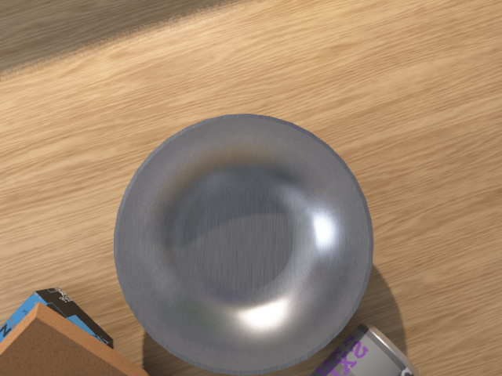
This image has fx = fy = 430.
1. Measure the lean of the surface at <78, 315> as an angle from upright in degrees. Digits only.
0
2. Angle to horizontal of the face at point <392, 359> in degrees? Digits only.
10
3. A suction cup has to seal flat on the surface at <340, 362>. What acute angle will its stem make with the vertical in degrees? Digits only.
61
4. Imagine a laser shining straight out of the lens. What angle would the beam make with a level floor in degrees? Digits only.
81
